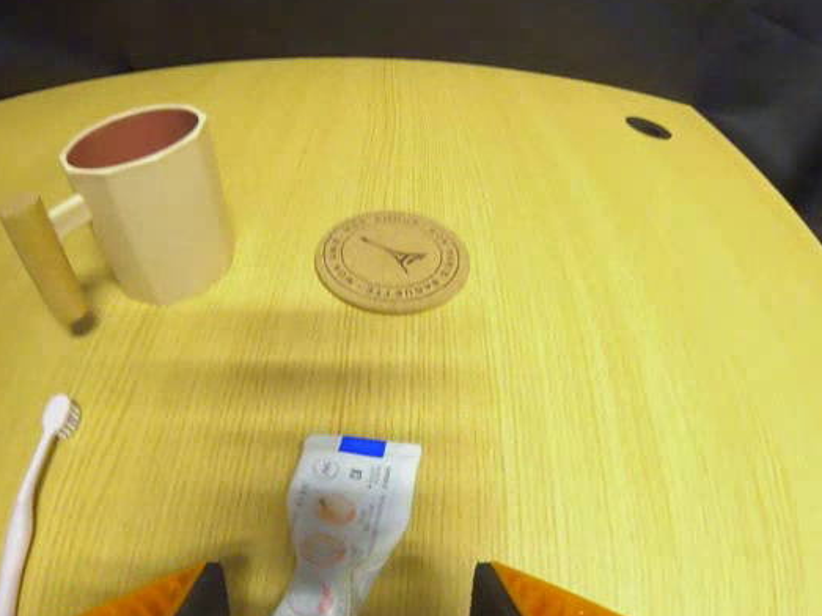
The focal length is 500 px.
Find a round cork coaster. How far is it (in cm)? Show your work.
Position in the image: (392, 261)
Opposite edges: (316, 263), (467, 263)
Size in the image = 467 - 316 = 151 px
Actual size: about 8.8 cm
Depth = focal length * actual size / size in the image = 500 * 8.8 / 151 = 29.1 cm
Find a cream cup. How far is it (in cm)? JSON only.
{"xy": [143, 198], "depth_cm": 21.4}
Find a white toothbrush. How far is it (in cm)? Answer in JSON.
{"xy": [24, 531], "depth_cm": 18.1}
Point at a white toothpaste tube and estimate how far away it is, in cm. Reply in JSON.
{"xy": [326, 594], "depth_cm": 15.4}
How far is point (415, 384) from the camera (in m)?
0.24
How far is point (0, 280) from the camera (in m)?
0.30
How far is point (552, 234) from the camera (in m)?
0.30
